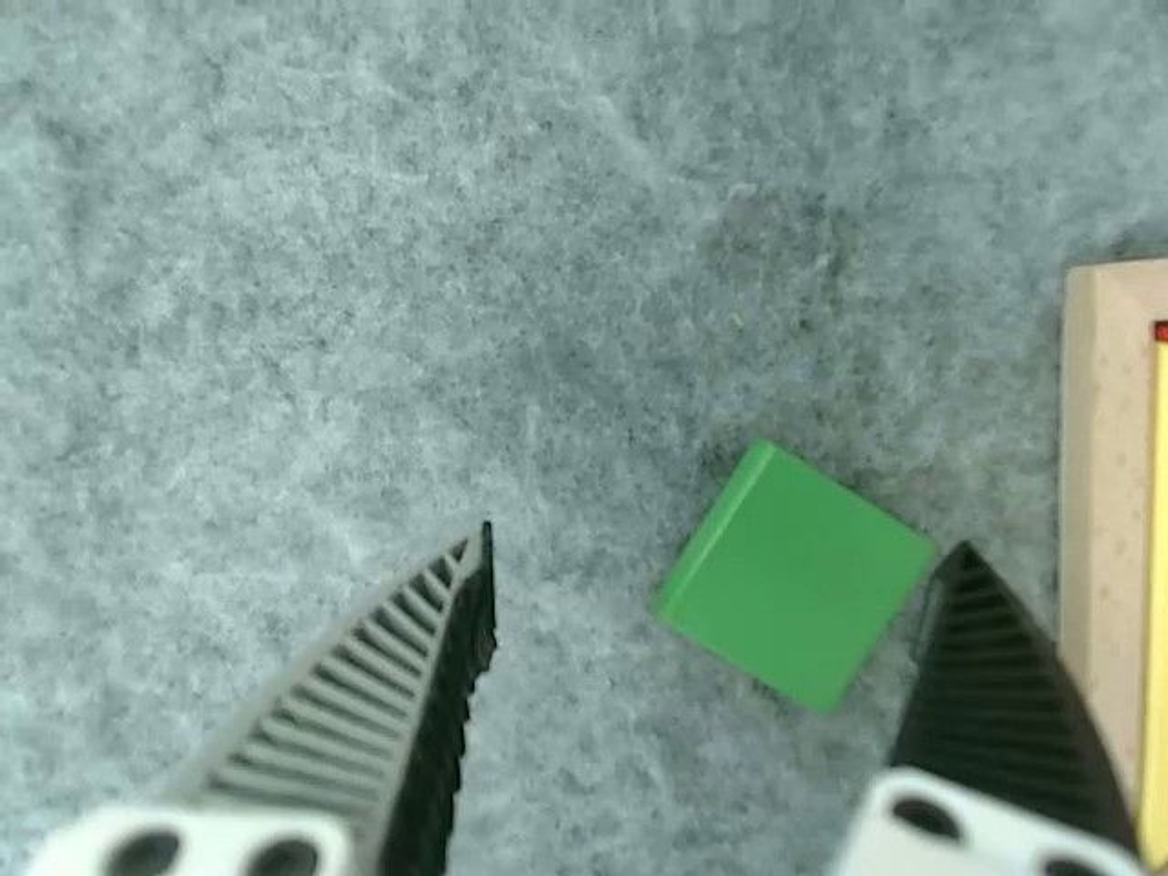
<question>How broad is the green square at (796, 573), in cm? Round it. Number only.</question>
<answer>3</answer>
